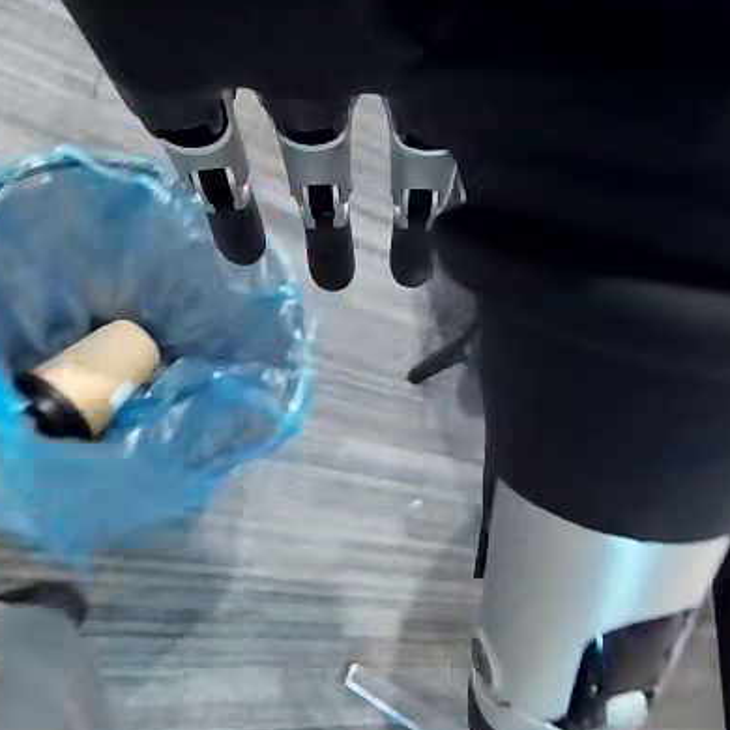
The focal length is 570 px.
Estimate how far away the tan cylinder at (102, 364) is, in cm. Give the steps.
Real span ~ 10.0 cm
Opposite edges: (67, 400), (139, 328)
Span in the image = sqrt((139 - 67)**2 + (400 - 328)**2) = 102 px
Distance = focal length * real span / span in the image = 570 * 10.0 / 102 = 55.9 cm
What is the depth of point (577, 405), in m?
0.062
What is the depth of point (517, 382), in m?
0.067
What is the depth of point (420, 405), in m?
0.779
